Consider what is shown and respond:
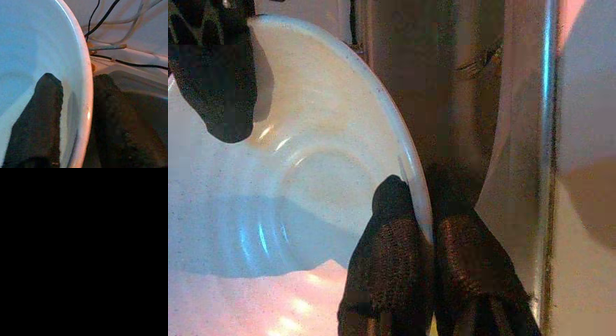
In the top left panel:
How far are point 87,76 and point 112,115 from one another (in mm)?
17

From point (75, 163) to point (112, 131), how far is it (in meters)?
0.02

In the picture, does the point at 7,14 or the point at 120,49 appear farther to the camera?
the point at 120,49

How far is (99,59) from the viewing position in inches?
20.79

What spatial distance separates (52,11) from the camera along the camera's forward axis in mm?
100

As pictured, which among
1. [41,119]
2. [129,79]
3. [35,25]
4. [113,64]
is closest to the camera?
[41,119]

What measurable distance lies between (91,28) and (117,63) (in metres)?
0.12

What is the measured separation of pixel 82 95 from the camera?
0.07m

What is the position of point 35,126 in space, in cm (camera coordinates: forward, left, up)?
(6.1, 1.6, -1.3)

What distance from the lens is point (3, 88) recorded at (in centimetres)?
14.2

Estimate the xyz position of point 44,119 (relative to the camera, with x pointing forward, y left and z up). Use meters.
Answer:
(0.064, 0.013, -0.012)

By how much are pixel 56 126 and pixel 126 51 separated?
1.544 feet

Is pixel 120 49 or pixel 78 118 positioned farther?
pixel 120 49

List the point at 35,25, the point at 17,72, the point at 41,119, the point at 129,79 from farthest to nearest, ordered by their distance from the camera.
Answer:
the point at 129,79
the point at 17,72
the point at 35,25
the point at 41,119

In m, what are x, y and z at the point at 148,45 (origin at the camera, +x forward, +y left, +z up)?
(0.474, -0.152, 0.092)

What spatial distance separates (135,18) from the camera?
1.478 ft

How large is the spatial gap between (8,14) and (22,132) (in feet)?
0.32

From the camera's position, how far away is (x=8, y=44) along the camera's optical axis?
0.456ft

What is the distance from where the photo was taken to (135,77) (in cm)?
44.3

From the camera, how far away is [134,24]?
442mm

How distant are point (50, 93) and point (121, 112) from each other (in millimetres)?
28

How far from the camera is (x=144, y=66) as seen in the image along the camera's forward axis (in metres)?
0.48

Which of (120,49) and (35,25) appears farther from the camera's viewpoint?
(120,49)
